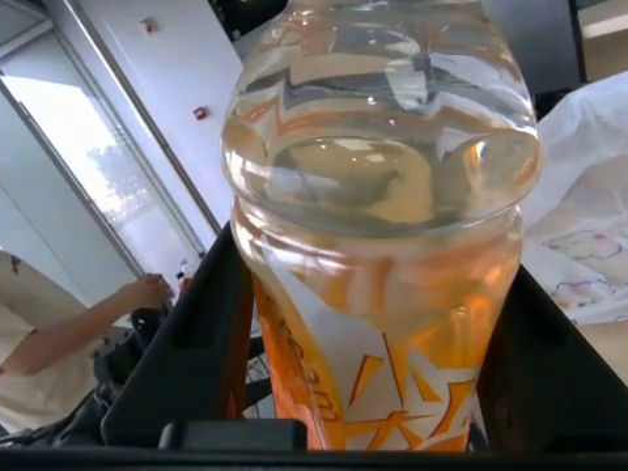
(1) Of the point at 52,407 and the point at 622,343, is the latter farther from the camera? Answer yes or no.
Solution: No
(2) Of the point at 131,22 and the point at 540,263, is the latter farther from the camera? Answer yes or no.
Solution: No
(3) Of the point at 578,152 and the point at 547,352, is the latter farther from the camera? Answer yes or no.
Solution: No
(4) Can you tell how far the point at 589,370 is from the camera (cm)?
Solution: 7.4 cm
(5) Measure the point at 131,22 to the point at 540,263, straight line. [cm]
Solution: 386.0 cm
(6) What's the distance between the point at 622,343 and the point at 547,352 (cm)?
Solution: 34.1 cm
(7) how far is it the point at 52,407 to the point at 578,152
[cm]
Solution: 119.0 cm
